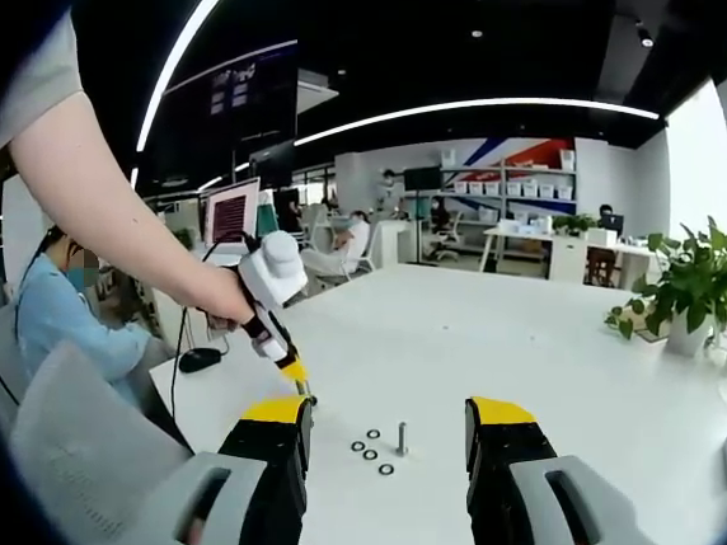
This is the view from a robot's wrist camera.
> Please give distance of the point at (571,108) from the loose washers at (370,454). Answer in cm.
571.1 cm
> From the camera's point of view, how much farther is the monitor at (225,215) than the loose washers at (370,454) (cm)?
57.5 cm
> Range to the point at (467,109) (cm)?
423.9 cm
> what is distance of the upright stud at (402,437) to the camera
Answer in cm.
27.1 cm
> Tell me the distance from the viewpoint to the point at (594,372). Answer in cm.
34.6 cm
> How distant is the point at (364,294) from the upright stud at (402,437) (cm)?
65.5 cm
